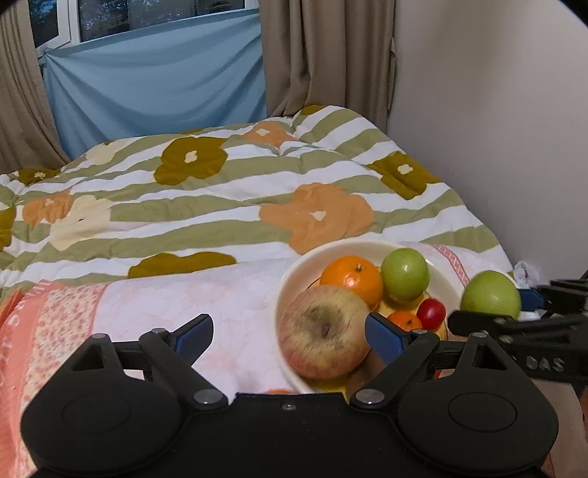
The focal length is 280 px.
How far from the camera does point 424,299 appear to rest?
274 mm

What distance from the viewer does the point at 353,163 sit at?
2.548ft

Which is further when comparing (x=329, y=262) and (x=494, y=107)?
(x=494, y=107)

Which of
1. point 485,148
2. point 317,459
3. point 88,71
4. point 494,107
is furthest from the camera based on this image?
point 88,71

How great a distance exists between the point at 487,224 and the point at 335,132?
2.195 feet

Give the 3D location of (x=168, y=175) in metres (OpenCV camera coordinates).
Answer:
(-0.380, -0.253, 0.783)

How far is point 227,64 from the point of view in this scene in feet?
3.527

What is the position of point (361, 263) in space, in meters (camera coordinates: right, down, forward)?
(0.066, 0.008, 0.248)

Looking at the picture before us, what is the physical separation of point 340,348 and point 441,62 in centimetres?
115.6

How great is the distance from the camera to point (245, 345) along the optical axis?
0.249m

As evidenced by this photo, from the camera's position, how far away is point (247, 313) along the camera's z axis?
273mm

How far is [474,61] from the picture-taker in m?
0.605

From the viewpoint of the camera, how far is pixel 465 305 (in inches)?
6.50

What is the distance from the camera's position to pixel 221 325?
0.263m

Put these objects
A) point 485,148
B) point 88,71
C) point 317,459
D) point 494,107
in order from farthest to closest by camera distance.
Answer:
1. point 88,71
2. point 485,148
3. point 494,107
4. point 317,459

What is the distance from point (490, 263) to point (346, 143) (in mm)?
764

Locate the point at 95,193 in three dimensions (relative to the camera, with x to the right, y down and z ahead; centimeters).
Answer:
(-64.9, -20.8, 73.5)

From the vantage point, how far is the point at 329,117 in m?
0.973

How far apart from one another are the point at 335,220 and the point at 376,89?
0.942 m

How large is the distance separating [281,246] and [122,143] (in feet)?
2.837

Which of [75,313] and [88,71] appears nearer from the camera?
[75,313]

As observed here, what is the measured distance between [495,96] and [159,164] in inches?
45.72

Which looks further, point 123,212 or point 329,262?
point 123,212
